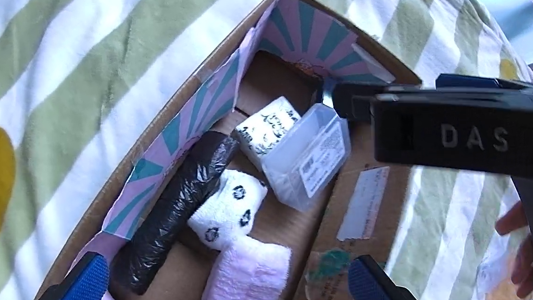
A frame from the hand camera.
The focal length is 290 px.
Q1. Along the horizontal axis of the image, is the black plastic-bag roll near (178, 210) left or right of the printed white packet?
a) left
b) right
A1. a)

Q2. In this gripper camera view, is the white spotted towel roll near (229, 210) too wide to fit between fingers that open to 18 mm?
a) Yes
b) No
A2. a)

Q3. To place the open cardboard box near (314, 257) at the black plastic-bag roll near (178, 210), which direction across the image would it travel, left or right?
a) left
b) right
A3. a)

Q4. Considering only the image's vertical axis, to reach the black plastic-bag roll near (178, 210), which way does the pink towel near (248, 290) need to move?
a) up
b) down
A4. a)

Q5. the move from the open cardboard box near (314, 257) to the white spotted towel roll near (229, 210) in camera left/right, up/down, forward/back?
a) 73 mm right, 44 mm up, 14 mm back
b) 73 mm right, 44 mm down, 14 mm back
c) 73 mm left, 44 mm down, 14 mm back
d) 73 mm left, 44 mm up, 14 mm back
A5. d)

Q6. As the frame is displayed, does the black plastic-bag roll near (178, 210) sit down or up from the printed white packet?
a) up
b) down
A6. b)

